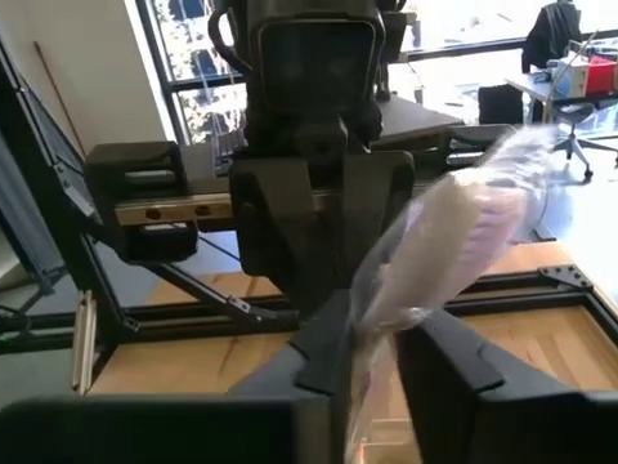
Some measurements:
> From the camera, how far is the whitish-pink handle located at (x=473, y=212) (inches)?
2.7 inches.
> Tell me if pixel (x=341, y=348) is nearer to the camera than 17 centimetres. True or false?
True.
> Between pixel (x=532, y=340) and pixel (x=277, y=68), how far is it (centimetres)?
54.2 centimetres.
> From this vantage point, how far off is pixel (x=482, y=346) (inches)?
2.8 inches.
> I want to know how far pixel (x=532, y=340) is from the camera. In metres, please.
0.549 metres.
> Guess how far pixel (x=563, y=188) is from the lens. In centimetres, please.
280.7 centimetres.
